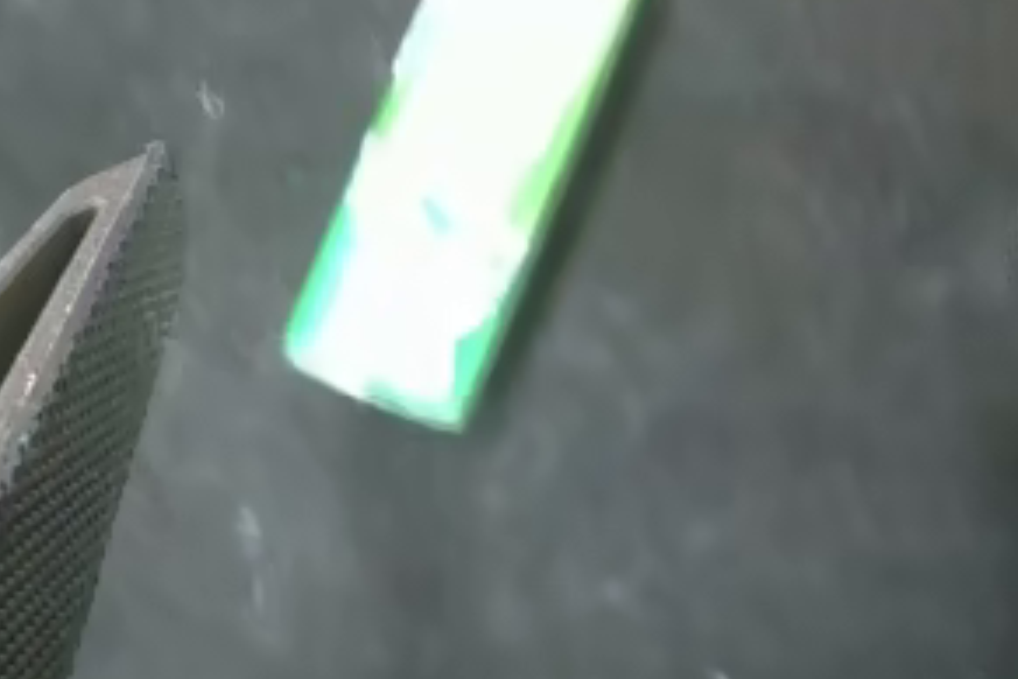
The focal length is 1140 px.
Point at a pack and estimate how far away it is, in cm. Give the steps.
Location: (463, 141)
Edges: (380, 108), (571, 187)
Span in pixels = sqrt((571 - 380)^2 + (187 - 108)^2) = 207 px
True span ≈ 3.2 cm
Distance from the camera = focal length * true span / span in pixels = 1140 * 3.2 / 207 = 17.6 cm
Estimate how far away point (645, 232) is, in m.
0.19
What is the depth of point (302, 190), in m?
0.19
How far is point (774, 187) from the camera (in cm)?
19.0
